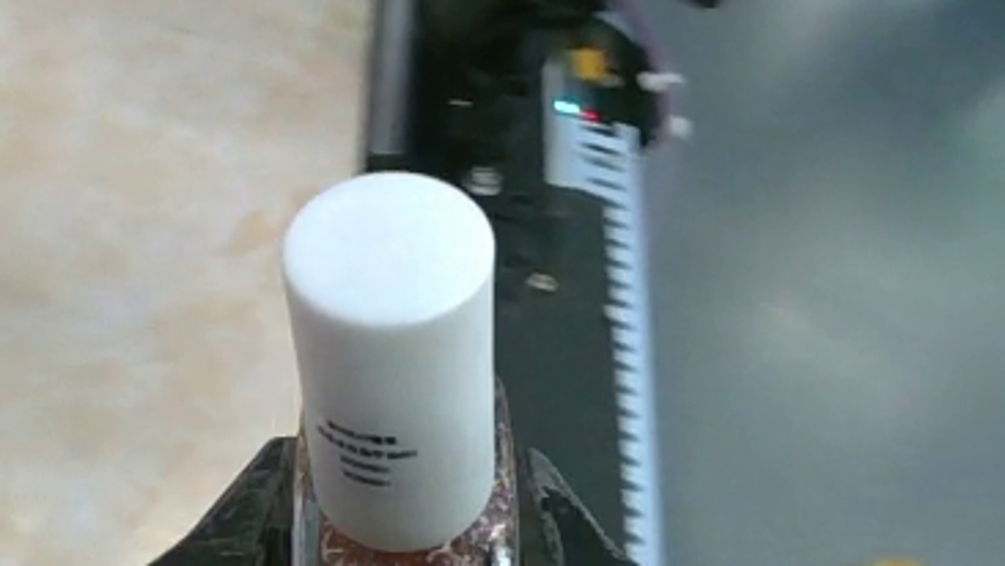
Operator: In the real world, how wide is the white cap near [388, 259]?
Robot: About 1.5 centimeters across.
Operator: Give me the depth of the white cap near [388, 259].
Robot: 8.4 centimeters.
